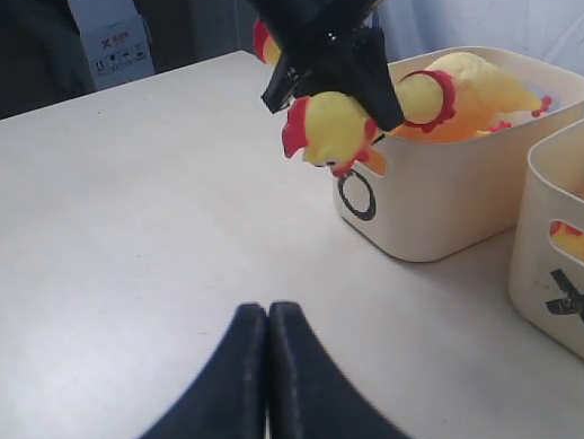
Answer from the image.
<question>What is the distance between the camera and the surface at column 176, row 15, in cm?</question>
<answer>203.2 centimetres.</answer>
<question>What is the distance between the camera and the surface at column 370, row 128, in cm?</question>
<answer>39.0 centimetres.</answer>
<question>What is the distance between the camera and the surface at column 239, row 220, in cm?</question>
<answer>63.5 centimetres.</answer>
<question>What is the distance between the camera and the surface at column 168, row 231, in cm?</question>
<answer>62.1 centimetres.</answer>
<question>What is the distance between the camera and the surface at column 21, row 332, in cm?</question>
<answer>50.3 centimetres.</answer>
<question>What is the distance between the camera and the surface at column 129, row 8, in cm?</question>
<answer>172.0 centimetres.</answer>
